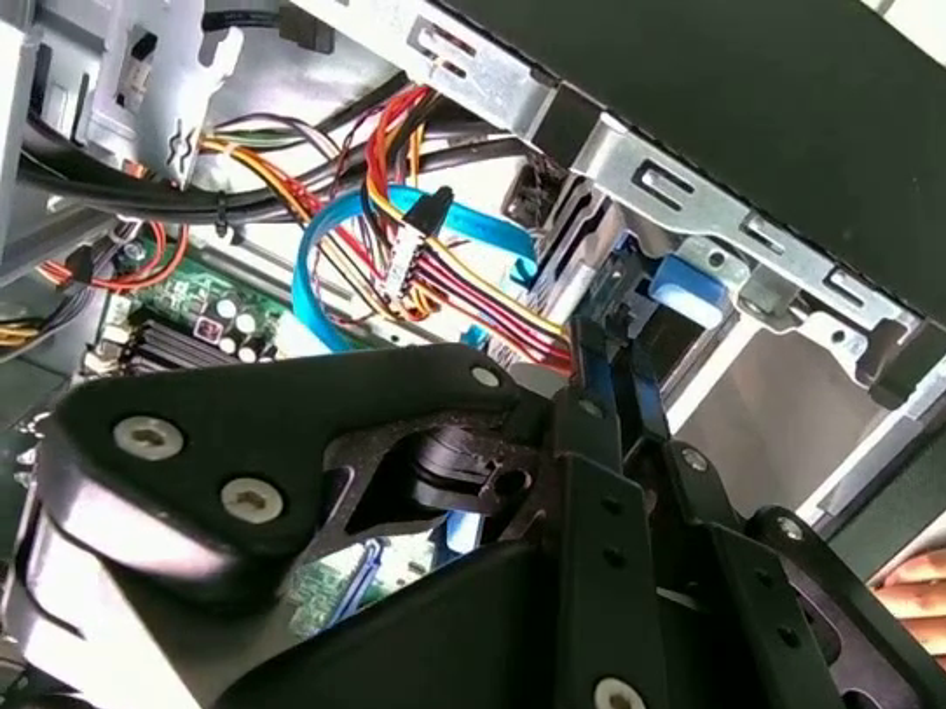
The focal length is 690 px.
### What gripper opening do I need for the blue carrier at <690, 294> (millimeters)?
10 millimeters

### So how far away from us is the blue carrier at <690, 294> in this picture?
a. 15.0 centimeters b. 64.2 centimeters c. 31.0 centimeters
a

